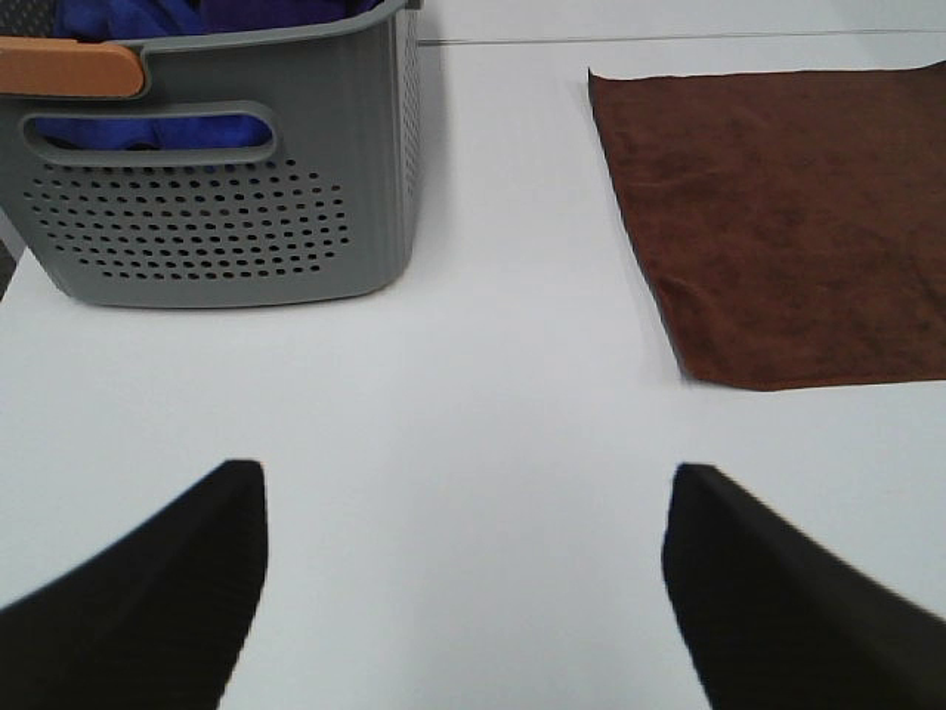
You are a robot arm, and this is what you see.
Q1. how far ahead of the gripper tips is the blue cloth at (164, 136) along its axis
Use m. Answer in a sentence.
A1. Projected onto the approach axis, the distance from the fingertips to the blue cloth at (164, 136) comes to 0.301m.

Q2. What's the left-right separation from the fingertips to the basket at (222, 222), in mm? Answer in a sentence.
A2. Lining my fingers up with the basket at (222, 222) takes a sideways move of 134mm left.

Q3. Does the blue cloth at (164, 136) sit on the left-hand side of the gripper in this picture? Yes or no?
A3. Yes.

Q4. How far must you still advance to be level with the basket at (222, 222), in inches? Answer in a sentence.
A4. For the fingertips to be even with the basket at (222, 222), the arm must advance 11.9in.

